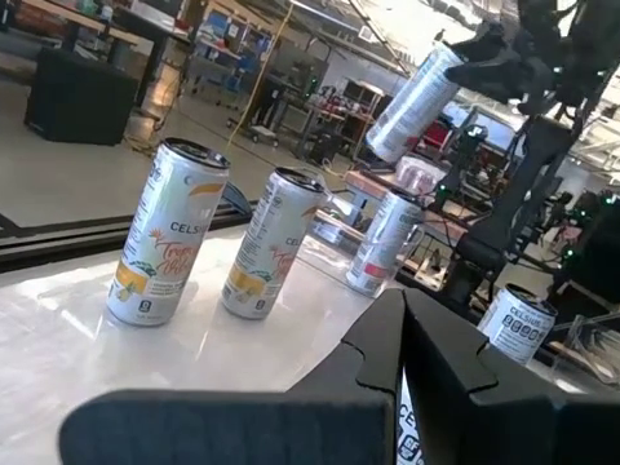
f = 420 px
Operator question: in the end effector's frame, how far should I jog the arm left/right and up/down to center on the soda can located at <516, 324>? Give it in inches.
5.0 in right and 6.0 in down
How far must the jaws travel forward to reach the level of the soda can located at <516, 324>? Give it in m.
~0.240 m
